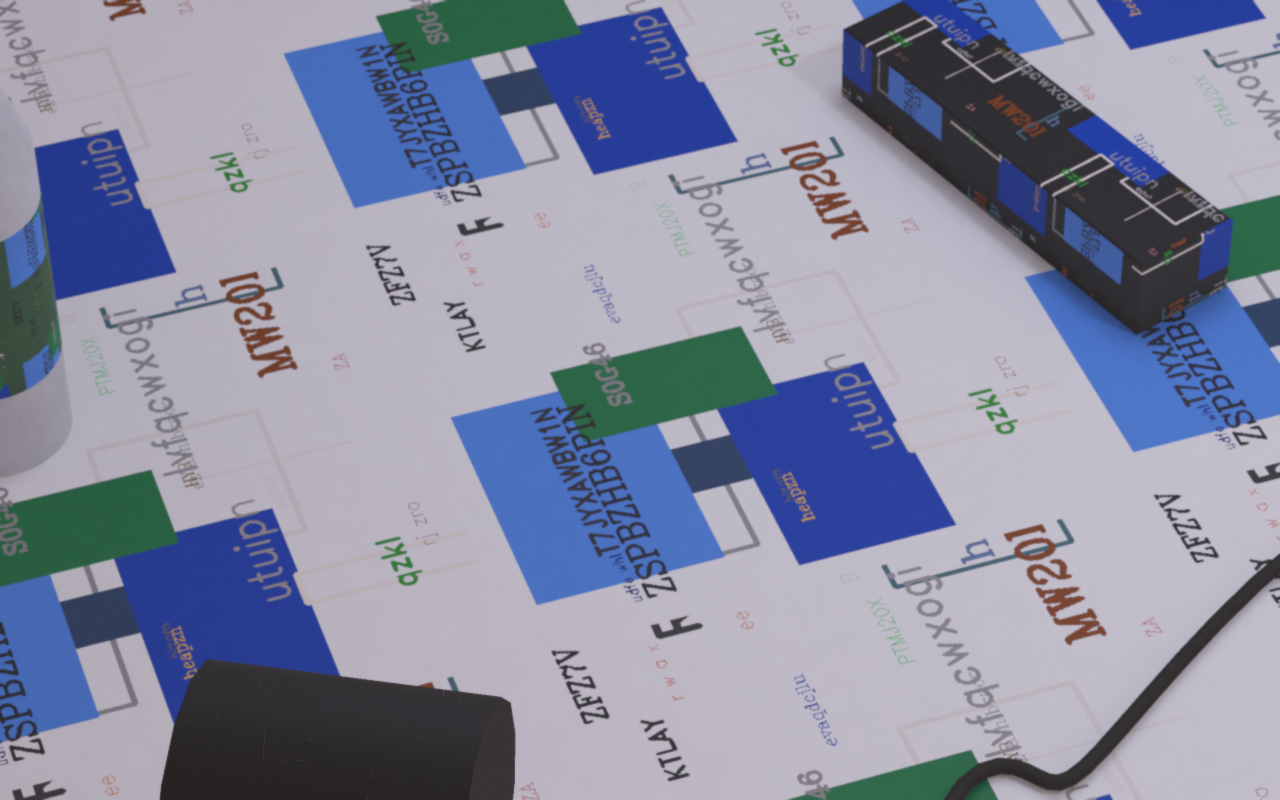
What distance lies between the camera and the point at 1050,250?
174.5cm

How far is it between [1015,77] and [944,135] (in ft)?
0.126

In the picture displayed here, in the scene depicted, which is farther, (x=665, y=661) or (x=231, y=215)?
(x=231, y=215)

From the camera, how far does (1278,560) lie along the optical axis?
1.619 meters

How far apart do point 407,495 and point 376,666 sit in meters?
0.090

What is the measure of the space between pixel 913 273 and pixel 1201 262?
0.381 feet

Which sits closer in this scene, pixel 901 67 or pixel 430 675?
pixel 430 675

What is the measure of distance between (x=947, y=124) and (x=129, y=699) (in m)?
0.425

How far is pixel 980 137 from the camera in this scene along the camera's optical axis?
175.3 cm

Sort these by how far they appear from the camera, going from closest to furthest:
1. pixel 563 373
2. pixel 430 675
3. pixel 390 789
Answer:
pixel 390 789 < pixel 430 675 < pixel 563 373

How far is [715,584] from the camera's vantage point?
1.622 metres

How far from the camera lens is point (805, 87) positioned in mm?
1836

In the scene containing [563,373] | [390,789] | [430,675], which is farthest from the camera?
[563,373]

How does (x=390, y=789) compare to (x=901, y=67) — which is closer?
(x=390, y=789)

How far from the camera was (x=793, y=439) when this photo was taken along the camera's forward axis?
1.679 metres

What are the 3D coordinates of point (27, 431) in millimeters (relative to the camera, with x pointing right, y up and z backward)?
(-234, -12, -1660)

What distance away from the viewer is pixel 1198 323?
67.88 inches

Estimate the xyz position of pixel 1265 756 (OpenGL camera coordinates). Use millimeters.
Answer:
(224, -128, -1555)

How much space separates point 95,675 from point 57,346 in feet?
0.455

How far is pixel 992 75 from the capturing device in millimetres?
1781

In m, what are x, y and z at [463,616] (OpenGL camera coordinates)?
(-0.065, -0.080, -1.612)

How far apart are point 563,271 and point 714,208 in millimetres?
72

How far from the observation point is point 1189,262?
1712mm
